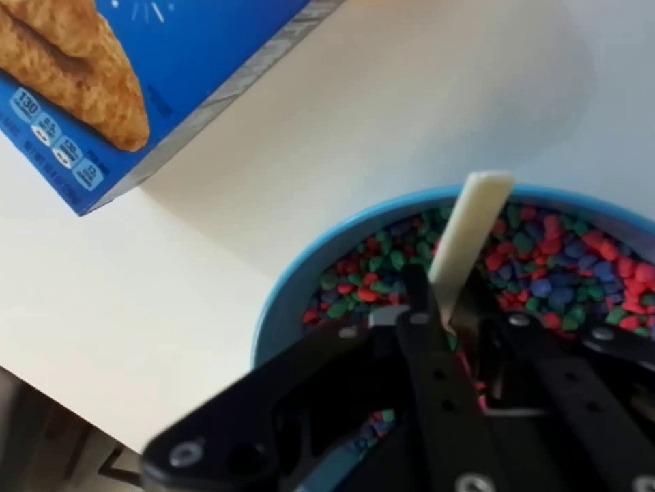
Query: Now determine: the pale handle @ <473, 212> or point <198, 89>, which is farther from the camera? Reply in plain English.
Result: Between the pale handle @ <473, 212> and point <198, 89>, the one lying at greater depth is point <198, 89>.
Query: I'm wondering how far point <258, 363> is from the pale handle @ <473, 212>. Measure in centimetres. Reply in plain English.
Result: In the real scene, the pale handle @ <473, 212> and point <258, 363> are separated by 10.2 centimetres, point to point.
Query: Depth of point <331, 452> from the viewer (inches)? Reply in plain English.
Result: Point <331, 452> sits 4.4 inches from the camera.
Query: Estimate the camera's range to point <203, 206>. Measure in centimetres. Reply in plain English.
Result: Point <203, 206> appears at a camera distance of 24.8 centimetres.
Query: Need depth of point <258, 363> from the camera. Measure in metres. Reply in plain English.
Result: The estimated depth of point <258, 363> from the camera is 0.188 metres.
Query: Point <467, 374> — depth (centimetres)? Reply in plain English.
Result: Relative to the camera, point <467, 374> sits at a depth of 9.7 centimetres.
